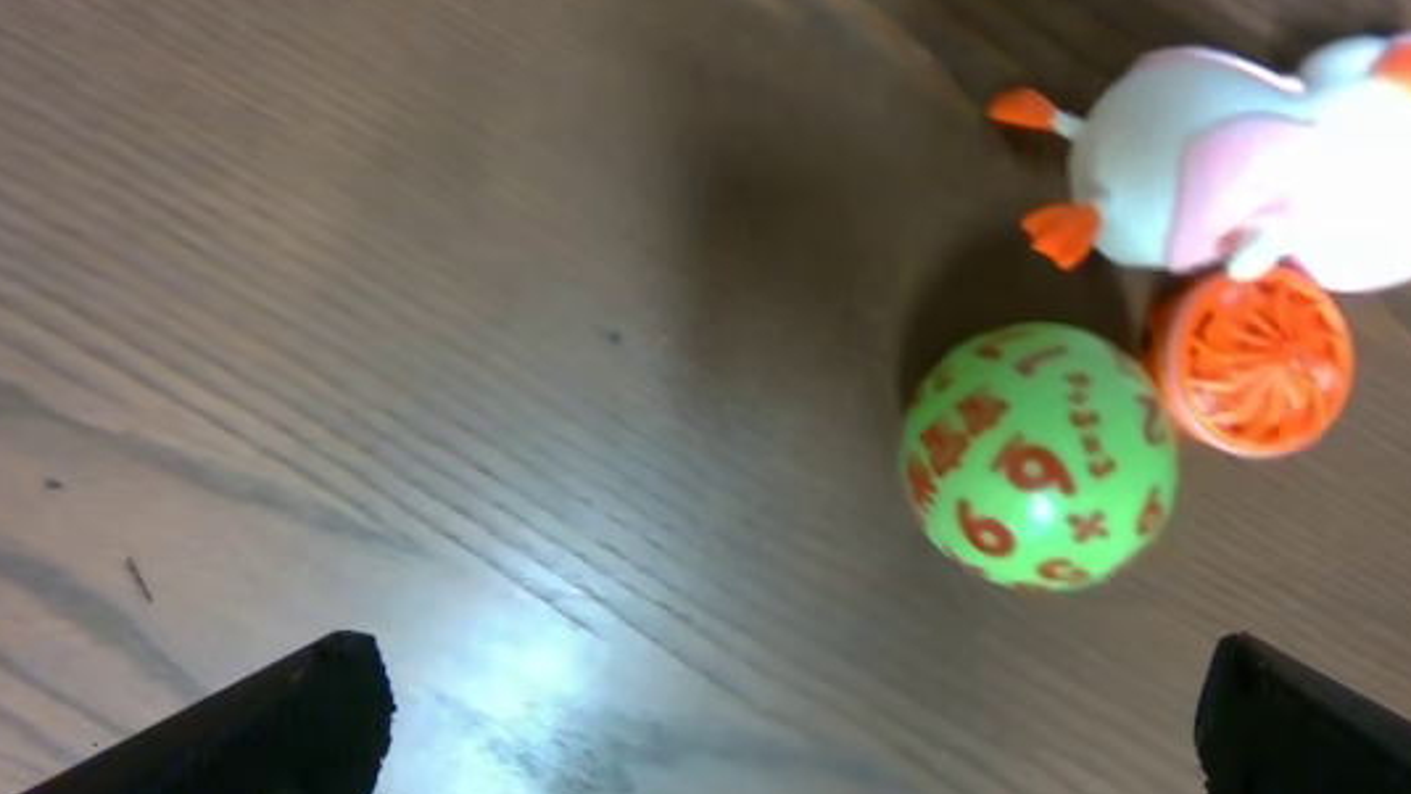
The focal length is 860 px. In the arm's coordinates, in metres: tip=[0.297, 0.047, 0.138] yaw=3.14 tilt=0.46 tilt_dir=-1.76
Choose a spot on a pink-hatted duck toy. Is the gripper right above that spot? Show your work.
Pink-hatted duck toy: at (1338, 167)
Going straight down, the gripper lands at: (726, 492)
Gap right in the image ~ 0.147 m
Gap up in the image ~ 0.086 m
Image right, in the arm's axes = (cos(yaw), sin(yaw)) = (cos(3.14), sin(3.14)) = (-1.000, 0.002)
Image up, in the arm's axes = (-sin(yaw), cos(yaw)) = (-0.002, -1.000)
Move = gap right * image right + gap up * image up = 0.147 * (-1.000, 0.002) + 0.086 * (-0.002, -1.000) = (-0.147, -0.086) m
Target = tip + move = (0.297, 0.047) + (-0.147, -0.086) = (0.150, -0.039) m
Length of the move = sqrt((-0.147)**2 + (-0.086)**2) = 0.170 m
Lined up (within 0.02 m)? 0.170 >= 0.02, so no
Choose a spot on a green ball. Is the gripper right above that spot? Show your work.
Green ball: at (1040, 439)
Going straight down, the gripper lands at: (726, 492)
Gap right in the image ~ 0.066 m
Gap up in the image ~ 0.021 m
Image right, in the arm's axes = (cos(yaw), sin(yaw)) = (cos(3.14), sin(3.14)) = (-1.000, 0.002)
Image up, in the arm's axes = (-sin(yaw), cos(yaw)) = (-0.002, -1.000)
Move = gap right * image right + gap up * image up = 0.066 * (-1.000, 0.002) + 0.021 * (-0.002, -1.000) = (-0.066, -0.021) m
Target = tip + move = (0.297, 0.047) + (-0.066, -0.021) = (0.231, 0.026) m
Length of the move = sqrt((-0.066)**2 + (-0.021)**2) = 0.069 m
Lined up (within 0.02 m)? 0.069 >= 0.02, so no
